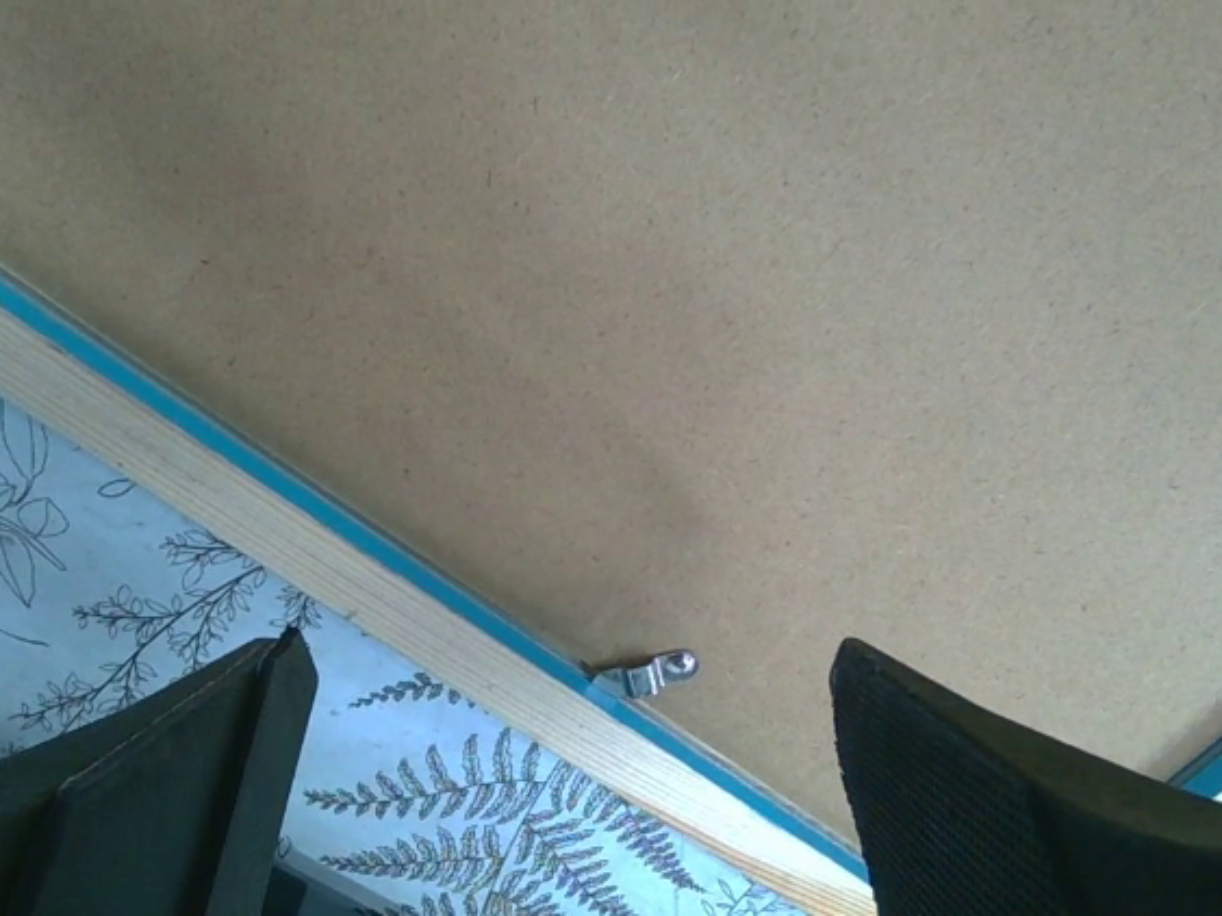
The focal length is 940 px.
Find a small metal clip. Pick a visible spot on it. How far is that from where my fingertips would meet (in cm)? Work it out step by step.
Where the fingertips would meet: at (561, 649), depth ≈ 14.9 cm
Small metal clip: at (643, 678), depth ≈ 19.8 cm
Ahead = object depth - fingertip depth = 19.8 - 14.9 = 4.9 cm
Right of the fingertips ≈ 1.7 cm
Down from the fingertips ≈ 1.2 cm
Straight-line distance = √(ahead² + right² + down²) = √(4.9² + 1.7² + 1.2²) = 5.3 cm
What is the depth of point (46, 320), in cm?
16.1
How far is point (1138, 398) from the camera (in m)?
0.180
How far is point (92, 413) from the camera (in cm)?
16.2
